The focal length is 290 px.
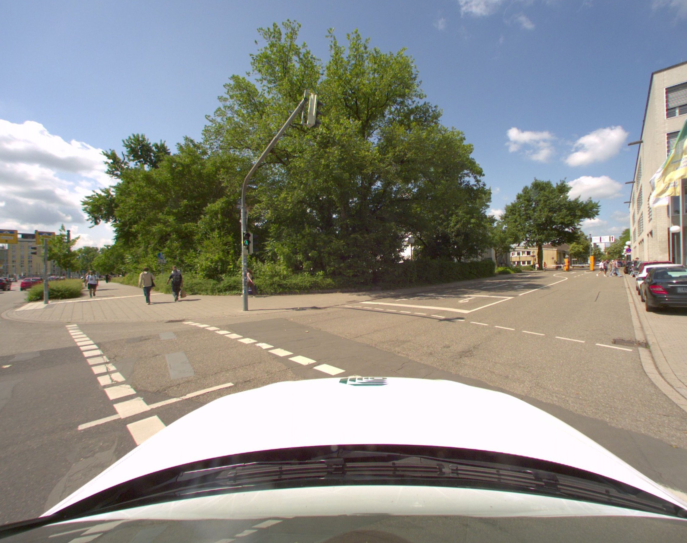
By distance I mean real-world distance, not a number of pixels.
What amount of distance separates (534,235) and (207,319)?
200 feet

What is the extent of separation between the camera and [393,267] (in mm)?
20570

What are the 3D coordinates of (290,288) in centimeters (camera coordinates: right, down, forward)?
(-312, 99, 1779)

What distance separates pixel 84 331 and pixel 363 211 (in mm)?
15053

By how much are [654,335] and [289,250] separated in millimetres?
16678

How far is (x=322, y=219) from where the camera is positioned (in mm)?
21139

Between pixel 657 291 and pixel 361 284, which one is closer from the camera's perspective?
pixel 657 291

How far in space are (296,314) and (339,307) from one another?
2325 mm

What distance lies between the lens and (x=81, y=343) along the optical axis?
6.88 metres

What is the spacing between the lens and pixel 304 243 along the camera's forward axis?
1862cm

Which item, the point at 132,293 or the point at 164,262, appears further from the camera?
the point at 164,262

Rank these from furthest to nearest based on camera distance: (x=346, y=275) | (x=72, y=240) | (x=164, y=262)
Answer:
(x=72, y=240), (x=164, y=262), (x=346, y=275)

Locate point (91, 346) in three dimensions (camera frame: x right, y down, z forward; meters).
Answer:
(-5.23, 1.53, 6.43)

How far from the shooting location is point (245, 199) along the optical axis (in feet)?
39.8

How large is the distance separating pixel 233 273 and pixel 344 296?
748cm

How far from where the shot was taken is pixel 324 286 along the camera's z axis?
59.8ft

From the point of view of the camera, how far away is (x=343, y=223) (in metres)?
19.9

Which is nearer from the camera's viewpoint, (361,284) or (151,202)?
(361,284)

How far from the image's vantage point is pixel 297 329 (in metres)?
7.49

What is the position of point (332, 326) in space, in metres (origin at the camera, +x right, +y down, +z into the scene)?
(-0.27, 1.44, 7.80)

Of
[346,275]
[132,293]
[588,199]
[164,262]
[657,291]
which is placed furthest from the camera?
[588,199]

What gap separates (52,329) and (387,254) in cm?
1626

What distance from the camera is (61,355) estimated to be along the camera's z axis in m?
5.84
